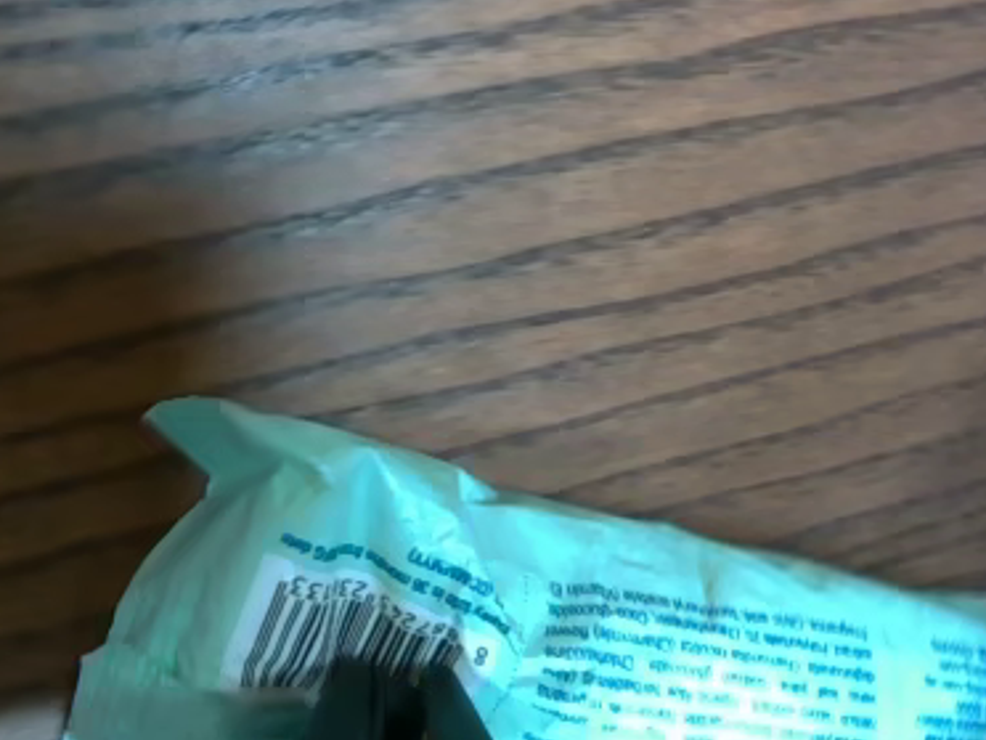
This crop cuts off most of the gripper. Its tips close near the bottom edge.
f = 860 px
distance gripper fingertips→the green packet near x=751, y=706? Use cm. Number only.
4.2
